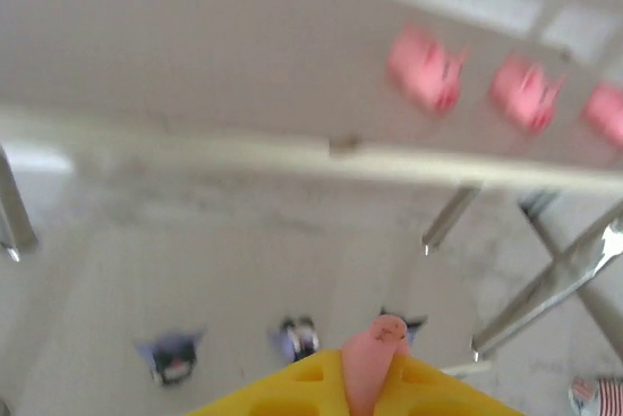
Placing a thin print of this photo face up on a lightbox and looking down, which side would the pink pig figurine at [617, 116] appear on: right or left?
right
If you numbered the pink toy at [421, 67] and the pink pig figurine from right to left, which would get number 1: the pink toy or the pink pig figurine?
the pink pig figurine
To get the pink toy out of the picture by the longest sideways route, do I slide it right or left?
left
